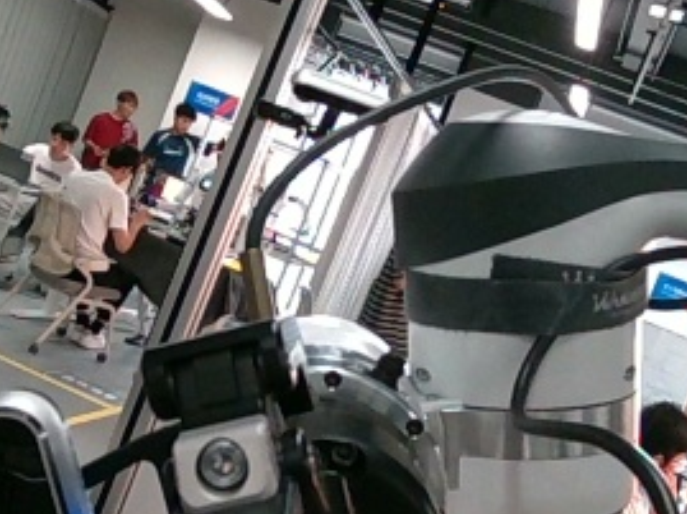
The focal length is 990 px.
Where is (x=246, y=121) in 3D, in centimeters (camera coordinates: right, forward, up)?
(-11.7, 120.3, 16.2)

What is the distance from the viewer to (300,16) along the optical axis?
3.908 ft

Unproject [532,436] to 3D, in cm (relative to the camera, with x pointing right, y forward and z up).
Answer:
(7.7, 40.0, -7.3)

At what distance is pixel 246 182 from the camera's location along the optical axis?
1215 mm

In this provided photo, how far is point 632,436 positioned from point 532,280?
0.085 metres

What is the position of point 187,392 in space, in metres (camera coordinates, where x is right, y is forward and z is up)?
(-0.035, 0.220, -0.030)

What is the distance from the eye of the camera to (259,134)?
3.952 ft

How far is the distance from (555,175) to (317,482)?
7.57 inches

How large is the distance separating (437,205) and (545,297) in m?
0.057

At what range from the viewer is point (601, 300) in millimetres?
396

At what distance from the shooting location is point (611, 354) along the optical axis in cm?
40.5

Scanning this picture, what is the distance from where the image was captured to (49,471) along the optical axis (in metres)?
0.226

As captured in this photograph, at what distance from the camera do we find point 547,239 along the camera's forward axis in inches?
15.37

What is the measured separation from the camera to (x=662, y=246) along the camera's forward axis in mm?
405

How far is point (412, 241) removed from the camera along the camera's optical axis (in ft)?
1.374

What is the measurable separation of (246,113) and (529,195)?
0.848m
